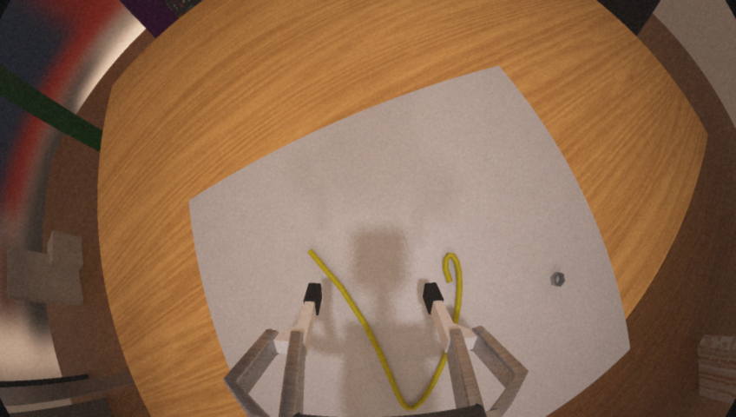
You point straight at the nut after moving 18 cm right and 1 cm down.
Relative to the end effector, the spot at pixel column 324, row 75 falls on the left.
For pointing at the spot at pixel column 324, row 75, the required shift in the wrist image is up.
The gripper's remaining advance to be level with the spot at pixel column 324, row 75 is 18 cm.
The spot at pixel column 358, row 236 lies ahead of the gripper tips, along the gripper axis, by 6 cm.
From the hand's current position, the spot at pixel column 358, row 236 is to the left.
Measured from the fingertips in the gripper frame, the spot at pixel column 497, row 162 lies 13 cm right, 8 cm up and 8 cm forward.
